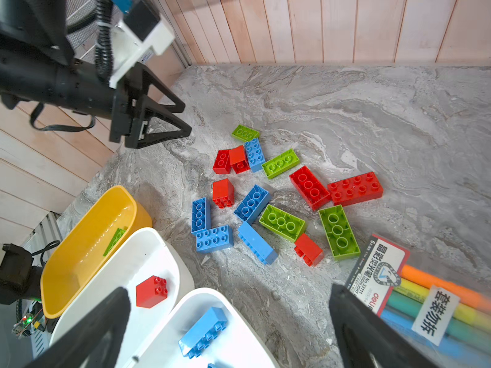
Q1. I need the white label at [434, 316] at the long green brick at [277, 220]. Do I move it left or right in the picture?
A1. left

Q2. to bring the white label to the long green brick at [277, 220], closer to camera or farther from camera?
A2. farther

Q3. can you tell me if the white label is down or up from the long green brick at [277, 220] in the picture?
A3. down

